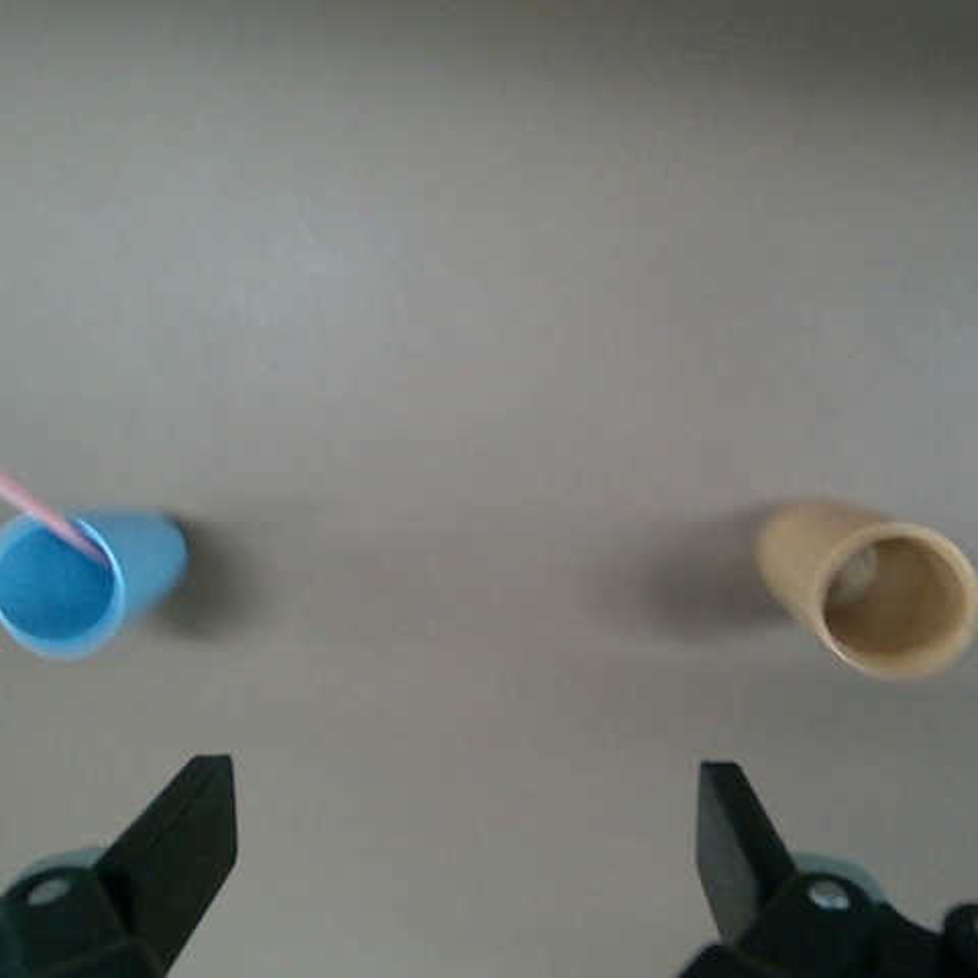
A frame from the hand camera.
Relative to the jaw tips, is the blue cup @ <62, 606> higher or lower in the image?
higher
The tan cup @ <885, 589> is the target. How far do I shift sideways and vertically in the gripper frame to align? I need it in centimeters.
right 24 centimetres; down 4 centimetres
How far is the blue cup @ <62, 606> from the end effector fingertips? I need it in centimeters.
43 centimetres
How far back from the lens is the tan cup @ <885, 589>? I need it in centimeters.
49 centimetres
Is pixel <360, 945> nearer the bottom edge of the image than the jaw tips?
yes
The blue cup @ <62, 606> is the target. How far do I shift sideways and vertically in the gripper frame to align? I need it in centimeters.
left 28 centimetres; down 5 centimetres
